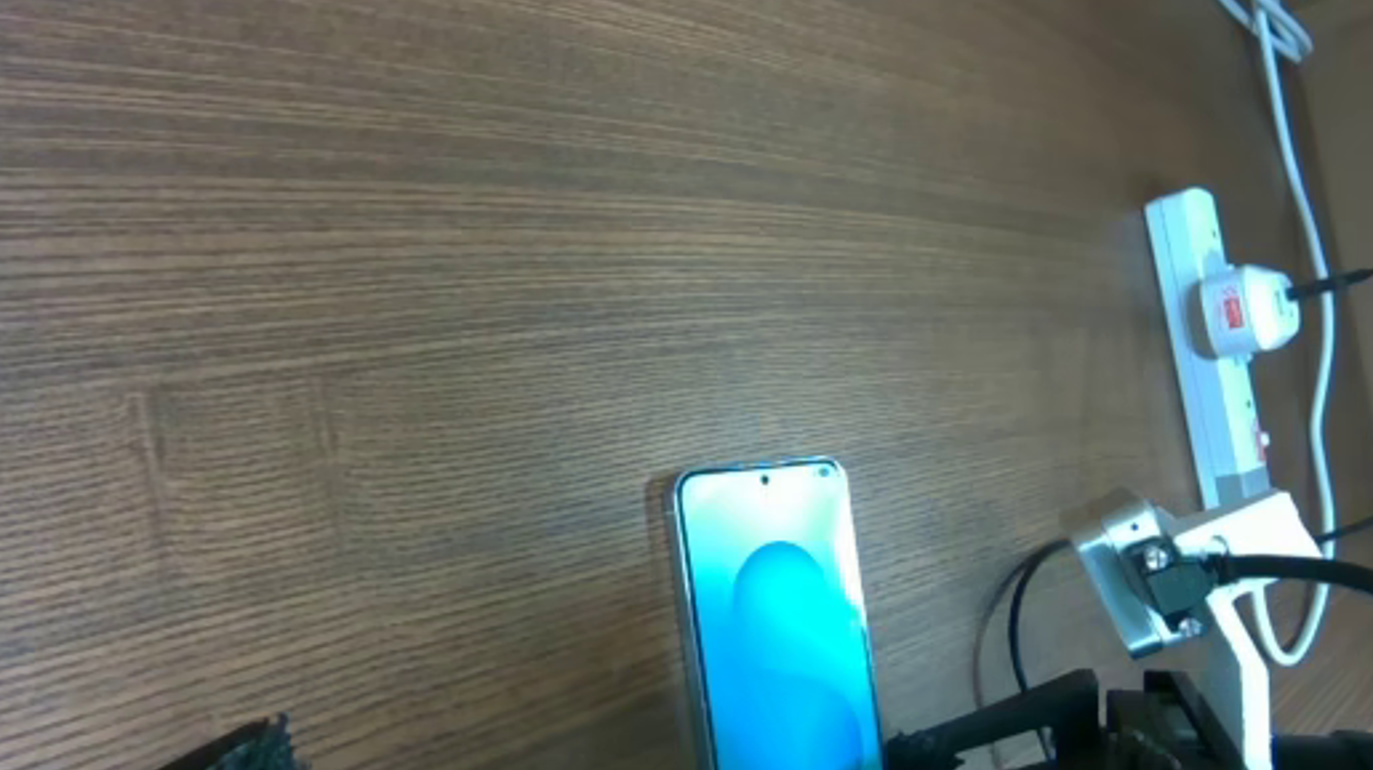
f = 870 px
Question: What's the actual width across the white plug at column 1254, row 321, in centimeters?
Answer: My estimate is 5.4 centimeters.

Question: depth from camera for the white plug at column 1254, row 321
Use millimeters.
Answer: The depth is 473 millimeters.

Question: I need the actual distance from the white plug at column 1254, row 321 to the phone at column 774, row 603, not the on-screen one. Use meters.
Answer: roughly 0.362 meters

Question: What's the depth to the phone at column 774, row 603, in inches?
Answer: It's roughly 10.9 inches from the lens.

